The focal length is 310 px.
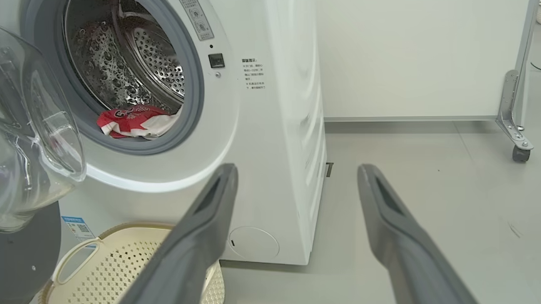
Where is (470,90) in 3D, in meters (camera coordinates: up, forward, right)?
(0.186, 0.903, 0.602)

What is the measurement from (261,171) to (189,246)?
44.4cm

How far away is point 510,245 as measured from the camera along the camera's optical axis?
0.596 metres

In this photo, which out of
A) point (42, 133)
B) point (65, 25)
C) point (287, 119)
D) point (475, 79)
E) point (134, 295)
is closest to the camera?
point (134, 295)

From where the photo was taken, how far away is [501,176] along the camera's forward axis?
2.586 feet

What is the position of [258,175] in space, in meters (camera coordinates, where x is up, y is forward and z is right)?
(-0.039, 0.527, -0.021)

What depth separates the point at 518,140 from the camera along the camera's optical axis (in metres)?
0.832

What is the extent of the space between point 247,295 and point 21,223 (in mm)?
399

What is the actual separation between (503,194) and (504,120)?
0.316 meters

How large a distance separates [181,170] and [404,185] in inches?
23.09

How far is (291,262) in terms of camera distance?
624mm

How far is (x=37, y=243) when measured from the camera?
1.307ft

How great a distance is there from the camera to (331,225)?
74.2cm

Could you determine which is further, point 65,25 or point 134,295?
point 65,25

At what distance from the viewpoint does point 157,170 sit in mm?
598

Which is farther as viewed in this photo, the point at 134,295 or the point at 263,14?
the point at 263,14

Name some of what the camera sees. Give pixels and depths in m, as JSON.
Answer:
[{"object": "caster", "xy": [520, 153], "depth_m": 0.812}, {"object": "white partition panel", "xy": [417, 14], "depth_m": 0.832}]

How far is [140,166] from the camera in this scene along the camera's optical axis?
0.604 metres
